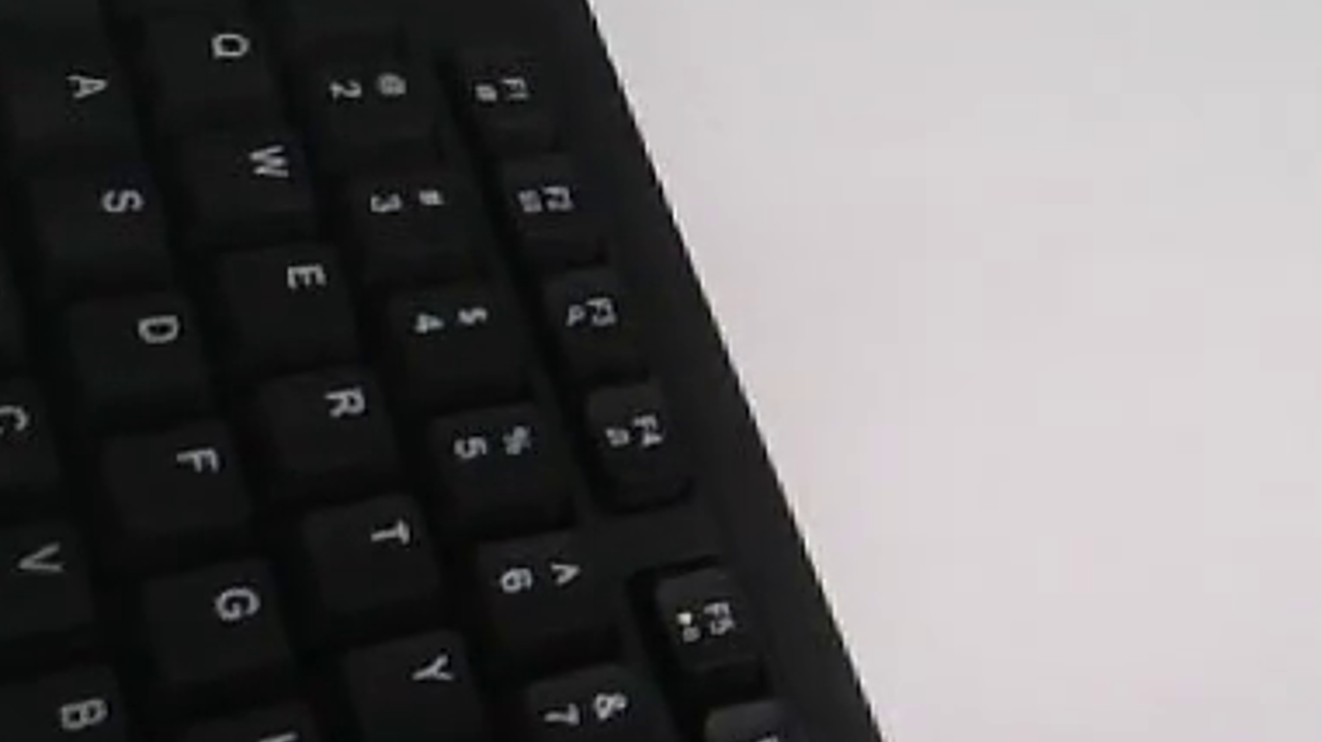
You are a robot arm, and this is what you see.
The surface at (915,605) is zero inches above the table.
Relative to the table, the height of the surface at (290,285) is one inch.
